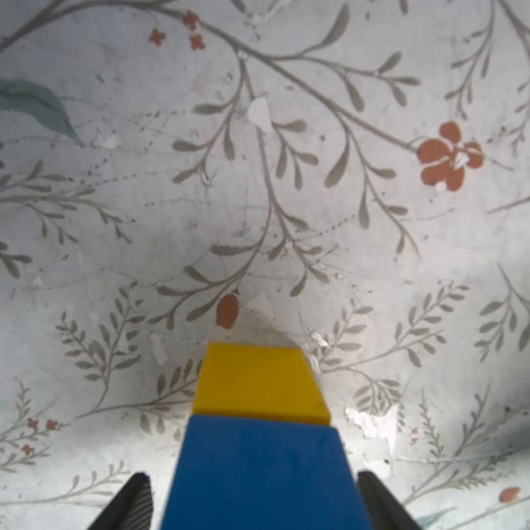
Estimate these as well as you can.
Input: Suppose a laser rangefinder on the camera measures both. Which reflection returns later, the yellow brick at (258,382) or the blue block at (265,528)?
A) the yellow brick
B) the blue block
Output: A)
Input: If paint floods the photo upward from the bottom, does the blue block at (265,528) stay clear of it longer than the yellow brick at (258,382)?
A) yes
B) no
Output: B)
